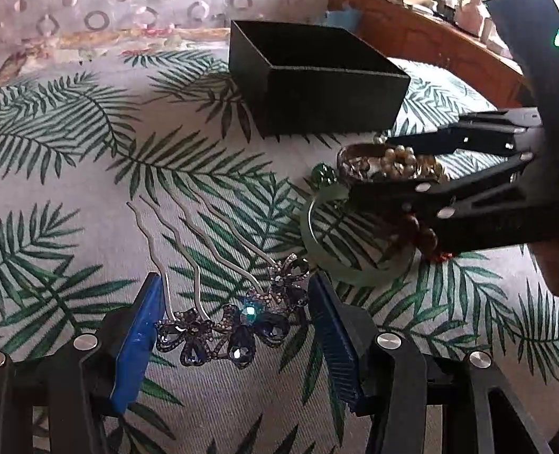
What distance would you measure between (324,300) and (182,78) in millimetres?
271

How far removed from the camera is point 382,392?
68 mm

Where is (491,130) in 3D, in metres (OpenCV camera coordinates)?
(0.140, -0.058, 0.171)

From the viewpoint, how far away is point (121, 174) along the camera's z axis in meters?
0.190

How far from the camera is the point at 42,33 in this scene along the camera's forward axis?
132.7 cm

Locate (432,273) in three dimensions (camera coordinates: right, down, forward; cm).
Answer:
(9.4, 2.9, 18.2)

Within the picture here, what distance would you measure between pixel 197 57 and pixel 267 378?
0.335m

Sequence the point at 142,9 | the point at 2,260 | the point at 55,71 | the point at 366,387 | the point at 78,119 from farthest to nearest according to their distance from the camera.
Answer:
the point at 142,9 → the point at 55,71 → the point at 78,119 → the point at 2,260 → the point at 366,387

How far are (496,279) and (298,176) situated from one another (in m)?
0.159

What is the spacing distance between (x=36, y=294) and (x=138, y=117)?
164 mm

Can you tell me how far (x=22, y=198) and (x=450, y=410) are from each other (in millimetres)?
239

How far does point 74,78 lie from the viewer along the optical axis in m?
0.267

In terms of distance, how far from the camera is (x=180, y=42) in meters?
1.059

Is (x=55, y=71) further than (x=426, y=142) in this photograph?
Yes

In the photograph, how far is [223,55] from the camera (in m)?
0.337

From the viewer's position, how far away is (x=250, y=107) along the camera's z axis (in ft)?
0.826

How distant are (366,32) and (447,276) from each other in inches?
78.30

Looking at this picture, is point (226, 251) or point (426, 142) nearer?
point (226, 251)

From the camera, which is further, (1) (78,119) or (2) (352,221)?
(1) (78,119)

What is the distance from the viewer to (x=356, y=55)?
29.4 cm

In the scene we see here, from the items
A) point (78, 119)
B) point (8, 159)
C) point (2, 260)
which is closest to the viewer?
point (2, 260)

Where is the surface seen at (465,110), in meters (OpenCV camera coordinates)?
(0.255, -0.147, 0.365)

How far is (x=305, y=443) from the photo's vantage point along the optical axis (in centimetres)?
11.4
